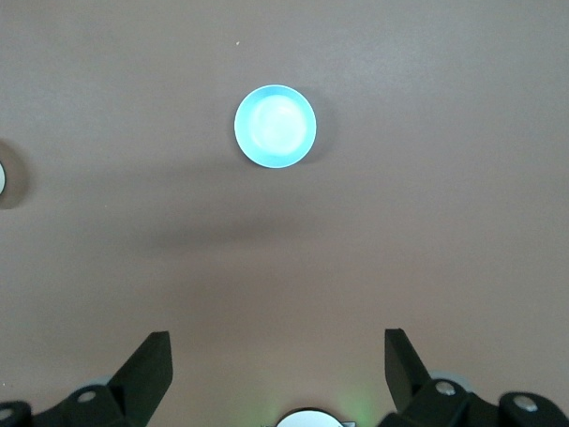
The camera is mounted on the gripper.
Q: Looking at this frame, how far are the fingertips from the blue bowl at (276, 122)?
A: Around 443 millimeters to the blue bowl at (276, 122).
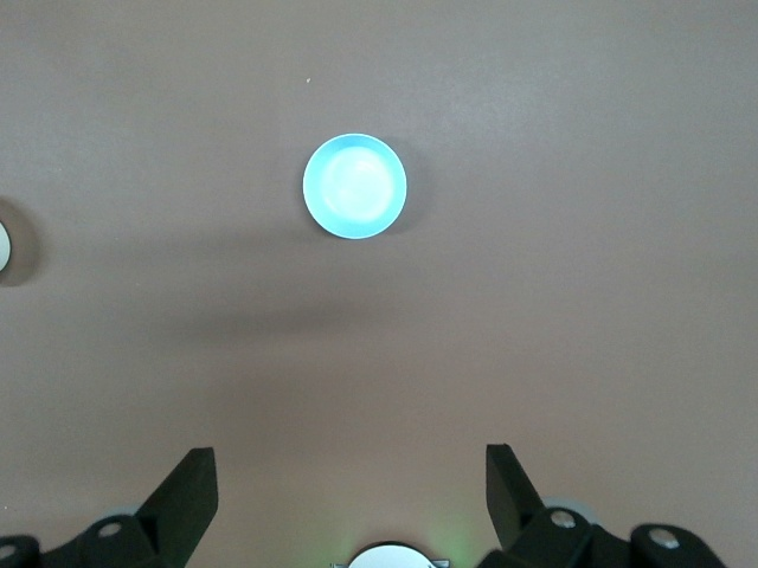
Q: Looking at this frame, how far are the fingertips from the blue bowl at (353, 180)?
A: Around 443 millimeters to the blue bowl at (353, 180).
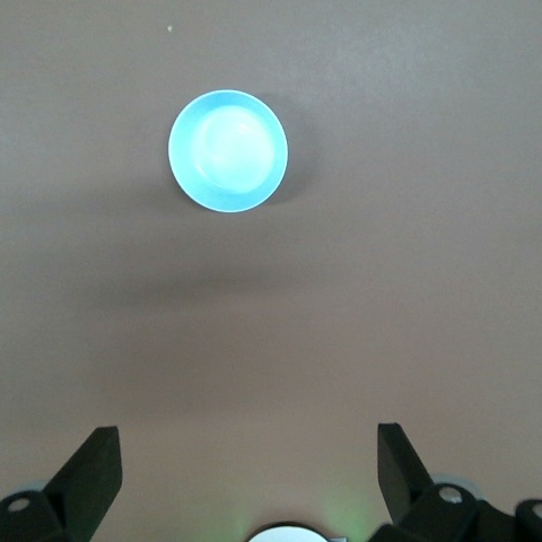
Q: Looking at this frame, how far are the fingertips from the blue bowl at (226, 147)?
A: Around 368 millimeters to the blue bowl at (226, 147).
